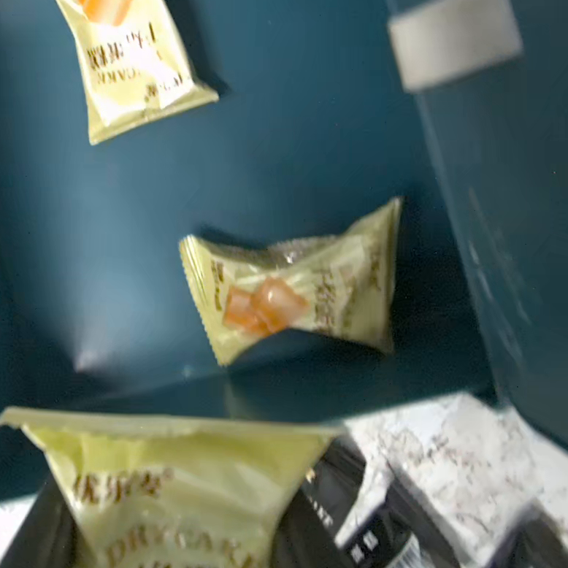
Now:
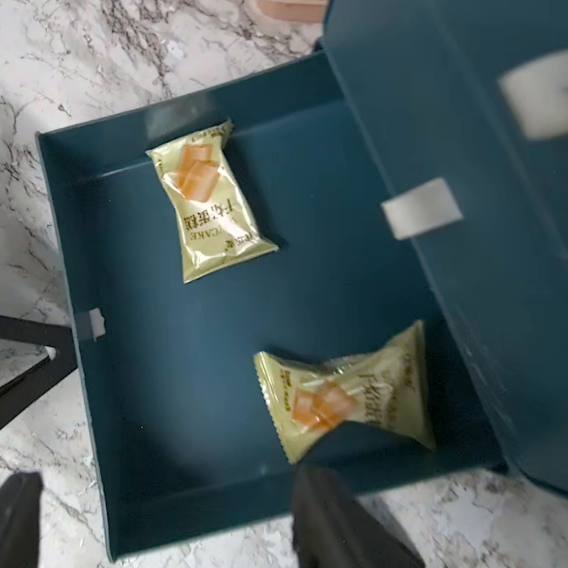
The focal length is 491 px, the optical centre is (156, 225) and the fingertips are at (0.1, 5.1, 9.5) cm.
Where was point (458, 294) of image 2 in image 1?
[478, 176]
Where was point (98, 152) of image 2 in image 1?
out of view
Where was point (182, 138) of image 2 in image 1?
out of view
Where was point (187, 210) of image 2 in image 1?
[92, 40]
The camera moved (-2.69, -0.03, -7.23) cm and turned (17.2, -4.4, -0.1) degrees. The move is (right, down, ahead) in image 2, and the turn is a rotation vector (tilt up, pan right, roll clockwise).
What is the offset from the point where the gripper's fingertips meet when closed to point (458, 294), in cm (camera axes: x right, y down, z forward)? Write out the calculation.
Same point in image 1: (478, 176)
Lens distortion: small
Without the rotation = (478, 176) rotated by (-17.2, 4.4, 0.1) degrees = (541, 327)
Shift in x = 541 - 458 = 83 px
Pixels from centre = 541 - 156 = 385 px
Depth = (focal length * move right - pixels from centre * move ahead) / shift = (491 * (-2.69) - 385 * (-7.23)) / 83 = (-1320.79 - (-2783.55)) / 83 = 1462.76 / 83 = 17.6 cm
Right of the camera ≈ 10.8 cm
Down from the camera ≈ 2.3 cm
Offset = (right, down, depth) - fingertips = (10.8, 2.3, 17.6) - (0.1, 5.1, 9.5) = (10.7, -2.8, 8.1) cm
Between the fingers? no
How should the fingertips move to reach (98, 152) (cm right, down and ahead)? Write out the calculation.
Same point in image 1: out of view, so can't triangulate
Estimated depth ≈ 28.0 cm
Right of the camera ≈ -3.3 cm
Down from the camera ≈ -3.9 cm
Offset = (right, down, depth) - fingertips = (-3.3, -3.9, 28.0) - (0.1, 5.1, 9.5) = (-3.4, -9.0, 18.5) cm
Between the fingers? no
